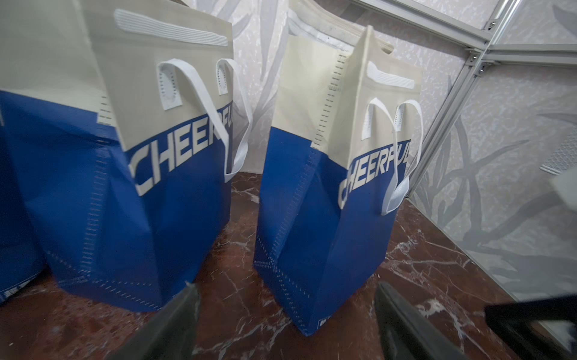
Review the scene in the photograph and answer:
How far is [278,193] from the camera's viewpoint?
7.96 inches

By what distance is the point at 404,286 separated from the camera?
1.067 feet

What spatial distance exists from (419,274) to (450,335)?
0.090 meters

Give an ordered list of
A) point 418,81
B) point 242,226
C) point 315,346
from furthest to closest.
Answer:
point 242,226, point 315,346, point 418,81

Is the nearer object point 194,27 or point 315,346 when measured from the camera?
point 194,27

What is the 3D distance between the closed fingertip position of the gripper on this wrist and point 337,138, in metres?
0.102

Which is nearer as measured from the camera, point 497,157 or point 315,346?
point 315,346

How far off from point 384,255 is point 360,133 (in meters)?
0.230

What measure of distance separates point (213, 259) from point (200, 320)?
7.6 centimetres

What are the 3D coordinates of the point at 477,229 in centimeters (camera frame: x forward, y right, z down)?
(49.4, 46.8, 11.4)

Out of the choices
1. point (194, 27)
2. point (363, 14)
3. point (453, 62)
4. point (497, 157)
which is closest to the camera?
point (194, 27)

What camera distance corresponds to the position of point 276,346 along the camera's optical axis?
22.0 centimetres

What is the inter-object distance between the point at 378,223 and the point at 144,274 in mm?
237

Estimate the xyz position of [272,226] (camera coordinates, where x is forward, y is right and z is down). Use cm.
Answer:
(22.1, -1.6, 4.9)

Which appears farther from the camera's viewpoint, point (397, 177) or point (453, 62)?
point (453, 62)

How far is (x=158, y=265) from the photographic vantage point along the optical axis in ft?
0.586

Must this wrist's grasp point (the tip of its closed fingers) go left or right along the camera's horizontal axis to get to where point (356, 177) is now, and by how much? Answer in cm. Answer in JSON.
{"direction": "right", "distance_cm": 5.4}

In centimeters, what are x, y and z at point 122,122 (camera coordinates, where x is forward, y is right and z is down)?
(12.4, -10.1, -3.3)

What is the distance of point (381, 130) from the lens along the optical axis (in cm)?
16.2

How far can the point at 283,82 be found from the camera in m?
0.162

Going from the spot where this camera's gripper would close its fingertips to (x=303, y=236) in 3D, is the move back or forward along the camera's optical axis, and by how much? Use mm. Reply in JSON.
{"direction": "forward", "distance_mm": 98}

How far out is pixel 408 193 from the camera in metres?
0.668

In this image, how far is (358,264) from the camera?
0.784 ft

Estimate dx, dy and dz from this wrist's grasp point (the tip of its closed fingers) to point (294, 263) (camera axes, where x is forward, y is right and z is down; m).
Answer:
(0.115, 0.007, 0.031)

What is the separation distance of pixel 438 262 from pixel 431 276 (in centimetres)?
5.1

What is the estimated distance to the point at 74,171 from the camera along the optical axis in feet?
0.474

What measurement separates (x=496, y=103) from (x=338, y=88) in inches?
22.73
